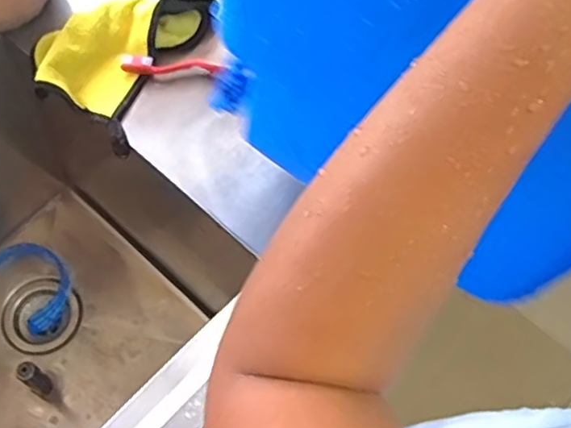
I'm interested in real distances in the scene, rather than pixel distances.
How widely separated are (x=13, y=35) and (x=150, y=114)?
18.7 centimetres

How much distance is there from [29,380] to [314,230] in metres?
0.668

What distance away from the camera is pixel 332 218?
9.39 inches

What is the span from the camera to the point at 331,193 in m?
0.242

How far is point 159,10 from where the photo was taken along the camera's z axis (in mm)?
665

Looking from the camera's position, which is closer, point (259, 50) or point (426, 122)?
point (426, 122)

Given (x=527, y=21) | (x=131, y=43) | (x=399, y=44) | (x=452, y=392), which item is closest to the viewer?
(x=527, y=21)

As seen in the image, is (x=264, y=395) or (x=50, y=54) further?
(x=50, y=54)

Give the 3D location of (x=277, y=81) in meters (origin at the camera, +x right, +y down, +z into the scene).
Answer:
(-0.007, -0.094, 0.454)

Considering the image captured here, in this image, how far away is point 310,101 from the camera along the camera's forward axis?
0.442 meters

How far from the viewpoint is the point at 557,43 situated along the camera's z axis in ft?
0.684

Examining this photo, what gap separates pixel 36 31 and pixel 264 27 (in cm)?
38.4

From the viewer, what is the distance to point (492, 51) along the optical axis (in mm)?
216

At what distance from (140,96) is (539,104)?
20.00 inches

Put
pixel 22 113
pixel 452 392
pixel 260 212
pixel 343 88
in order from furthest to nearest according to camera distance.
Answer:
pixel 452 392, pixel 22 113, pixel 260 212, pixel 343 88

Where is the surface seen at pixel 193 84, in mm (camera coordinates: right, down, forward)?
(-100, -138, 670)

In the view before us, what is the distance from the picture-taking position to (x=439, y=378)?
4.628ft

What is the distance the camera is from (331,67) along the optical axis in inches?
15.80

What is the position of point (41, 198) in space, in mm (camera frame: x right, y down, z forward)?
(-399, -25, 996)

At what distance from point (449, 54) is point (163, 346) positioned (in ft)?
2.398

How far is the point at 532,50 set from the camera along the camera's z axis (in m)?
0.210

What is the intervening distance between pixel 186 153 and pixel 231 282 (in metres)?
0.225
